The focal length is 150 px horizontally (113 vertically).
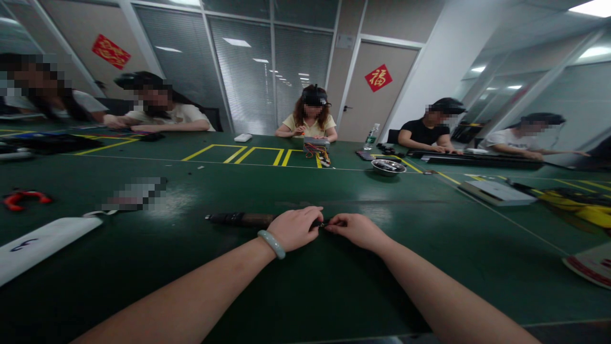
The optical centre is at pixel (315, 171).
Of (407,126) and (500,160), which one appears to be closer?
(500,160)

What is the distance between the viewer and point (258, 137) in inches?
45.57

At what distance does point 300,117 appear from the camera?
1.155 m

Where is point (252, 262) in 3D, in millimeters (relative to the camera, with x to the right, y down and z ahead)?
(-98, 187, 228)

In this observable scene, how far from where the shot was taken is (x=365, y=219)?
1.058 ft

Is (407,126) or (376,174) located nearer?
(376,174)

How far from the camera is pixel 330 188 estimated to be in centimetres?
55.0

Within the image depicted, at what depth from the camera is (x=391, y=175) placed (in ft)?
2.336

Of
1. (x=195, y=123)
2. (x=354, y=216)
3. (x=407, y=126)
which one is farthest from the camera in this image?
(x=407, y=126)

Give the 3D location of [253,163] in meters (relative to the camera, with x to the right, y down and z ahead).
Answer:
(-0.296, -0.048, 0.697)

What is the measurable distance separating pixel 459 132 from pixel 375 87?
5.913 metres

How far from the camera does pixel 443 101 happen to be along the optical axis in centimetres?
108.9

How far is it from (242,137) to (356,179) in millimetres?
804

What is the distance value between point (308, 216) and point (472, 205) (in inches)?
24.97

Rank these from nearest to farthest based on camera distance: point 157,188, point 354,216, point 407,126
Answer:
point 354,216, point 157,188, point 407,126

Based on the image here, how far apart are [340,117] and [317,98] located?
2.024 meters

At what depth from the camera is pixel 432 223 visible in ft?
1.393

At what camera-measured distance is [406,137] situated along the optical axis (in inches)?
49.91

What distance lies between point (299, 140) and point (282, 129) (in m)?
0.178

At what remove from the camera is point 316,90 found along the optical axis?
3.137 feet

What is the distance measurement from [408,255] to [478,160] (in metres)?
1.196

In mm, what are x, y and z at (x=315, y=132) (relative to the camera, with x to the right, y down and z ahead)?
(-6, -428, 1245)

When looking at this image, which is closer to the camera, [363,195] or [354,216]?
[354,216]
